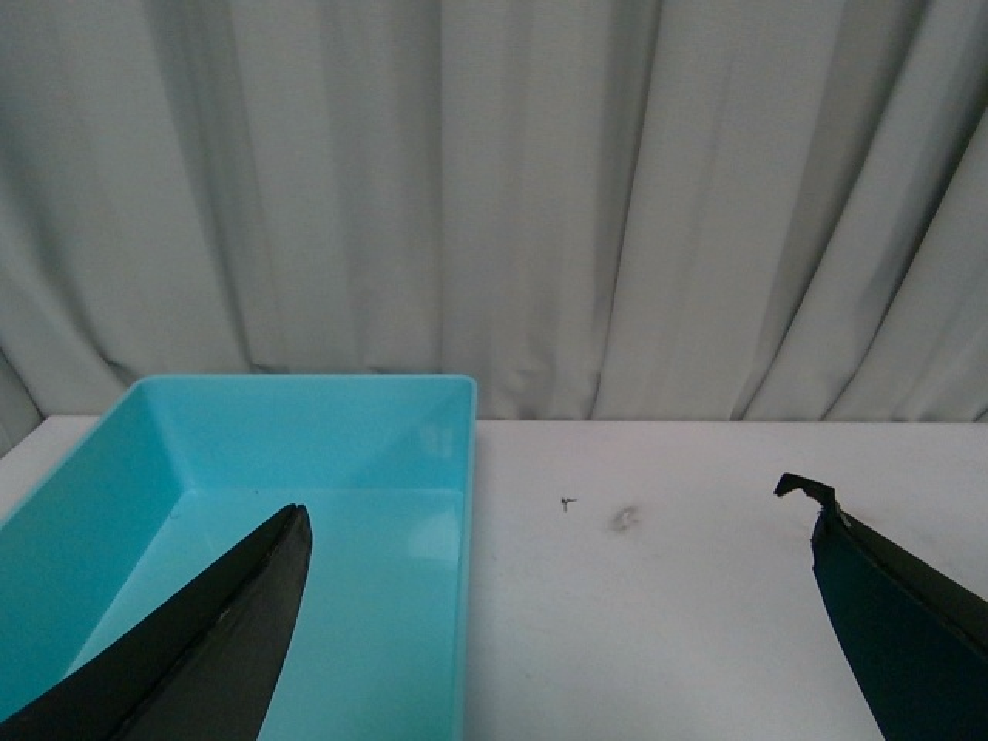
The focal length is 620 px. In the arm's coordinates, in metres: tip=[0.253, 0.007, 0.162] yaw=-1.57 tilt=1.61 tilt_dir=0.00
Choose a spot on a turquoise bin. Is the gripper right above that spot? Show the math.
Turquoise bin: at (196, 456)
Going straight down, the gripper lands: below the picture
Gap right in the picture ≈ -0.230 m
Gap up in the picture ≈ 0.312 m
Picture right, in the arm's axes = (cos(yaw), sin(yaw)) = (cos(-1.57), sin(-1.57)) = (0.001, -1.000)
Picture up, in the arm's axes = (-sin(yaw), cos(yaw)) = (1.000, 0.001)
Move = gap right × picture right + gap up × picture up = -0.230 × (0.001, -1.000) + 0.312 × (1.000, 0.001) = (0.312, 0.230) m
New position = tip + move = (0.253, 0.007) + (0.312, 0.230) = (0.565, 0.237) m
Distance to move = √(0.312² + 0.230²) = 0.388 m
Lined up (within 0.02 m)? 0.388 ≥ 0.02, so no
